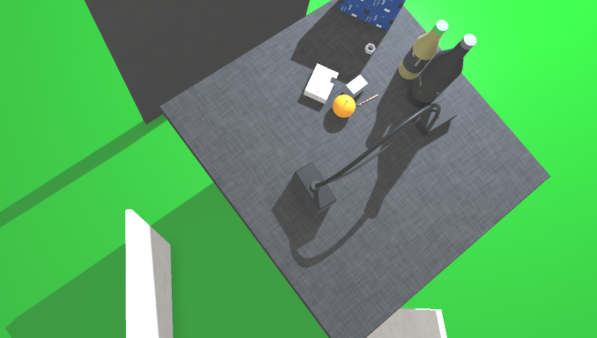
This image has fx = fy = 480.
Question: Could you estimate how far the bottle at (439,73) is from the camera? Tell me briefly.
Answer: Close to 3.8ft.

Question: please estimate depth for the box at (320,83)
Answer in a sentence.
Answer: The camera is 4.2ft from the box at (320,83).

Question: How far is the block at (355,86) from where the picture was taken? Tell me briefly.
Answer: Maybe 4.2ft.

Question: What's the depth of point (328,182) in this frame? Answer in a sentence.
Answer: That's 3.7ft.

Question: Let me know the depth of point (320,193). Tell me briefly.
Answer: Approximately 3.8ft.

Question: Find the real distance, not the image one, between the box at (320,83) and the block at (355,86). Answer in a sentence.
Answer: They're about 0.3ft apart.

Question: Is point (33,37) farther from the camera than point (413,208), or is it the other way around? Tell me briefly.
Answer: point (33,37)

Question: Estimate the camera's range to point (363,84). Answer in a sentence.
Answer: It's about 4.2ft away.

